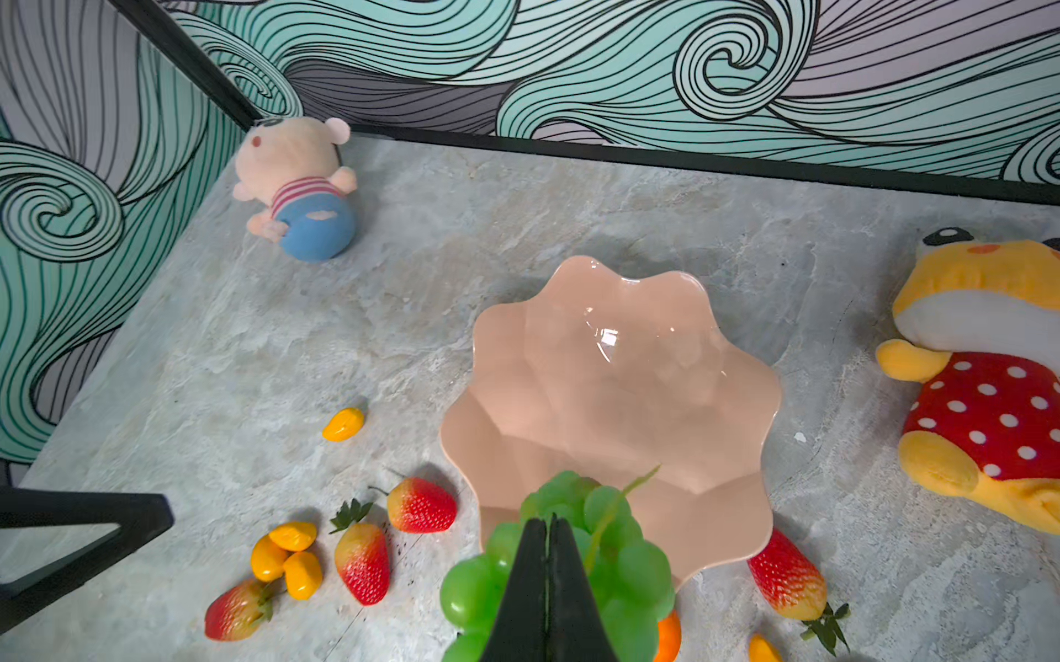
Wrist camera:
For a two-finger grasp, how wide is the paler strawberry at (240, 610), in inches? Probably around 1.5 inches.
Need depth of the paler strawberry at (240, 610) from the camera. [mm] Looks like 311 millimetres.
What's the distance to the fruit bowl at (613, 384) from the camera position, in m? Looks like 0.348 metres.
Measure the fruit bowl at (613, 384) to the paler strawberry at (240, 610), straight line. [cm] Just about 36.4 centimetres.
